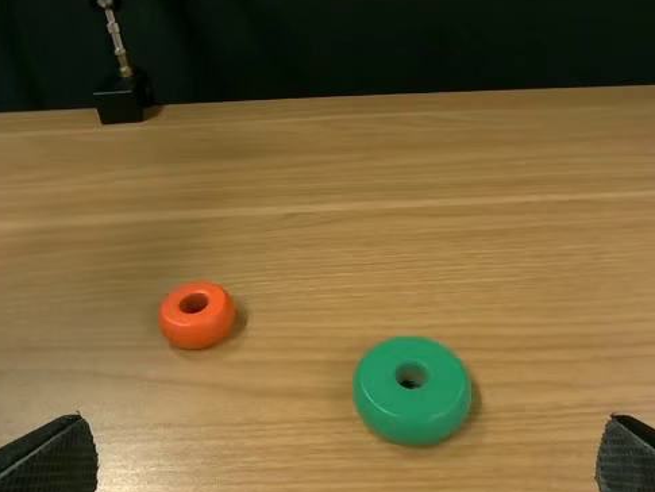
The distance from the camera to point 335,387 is 27.8 centimeters.
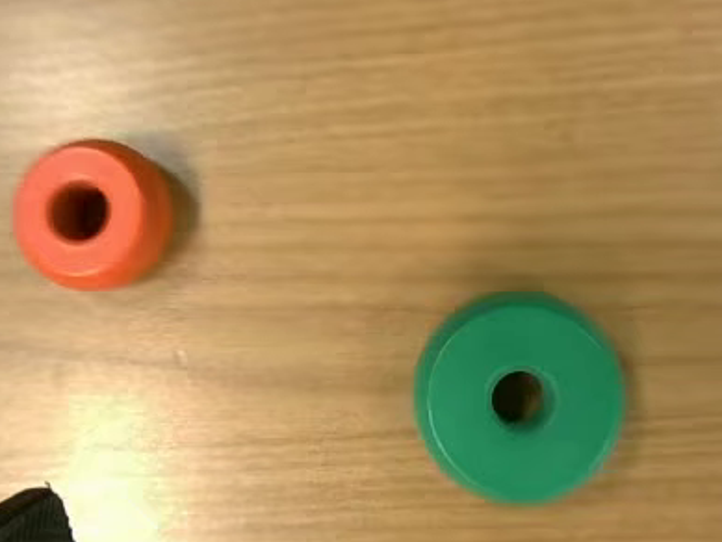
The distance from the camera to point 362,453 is 21.4 centimeters.
